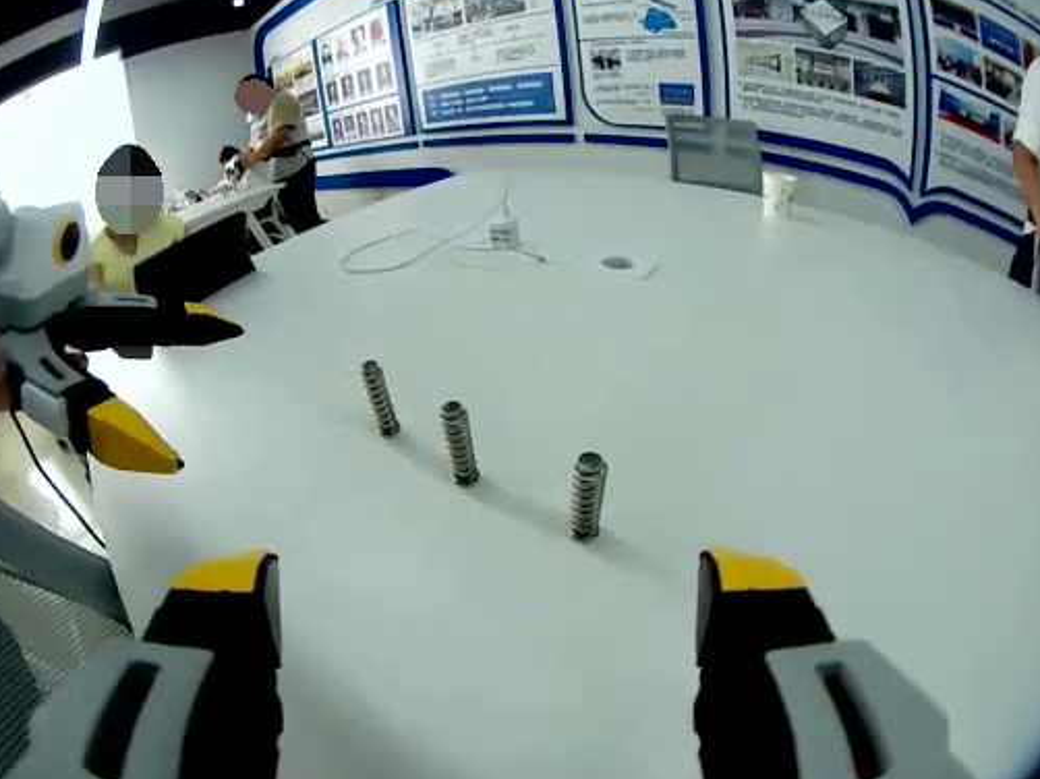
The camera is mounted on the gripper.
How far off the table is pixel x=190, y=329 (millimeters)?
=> 107 millimeters.
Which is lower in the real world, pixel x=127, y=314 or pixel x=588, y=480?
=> Pixel x=588, y=480.
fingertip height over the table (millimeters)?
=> 85 millimeters.
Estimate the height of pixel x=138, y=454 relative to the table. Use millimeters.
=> 115 millimeters.
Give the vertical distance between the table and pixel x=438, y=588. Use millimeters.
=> 0 millimeters.
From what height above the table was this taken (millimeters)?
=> 204 millimeters.
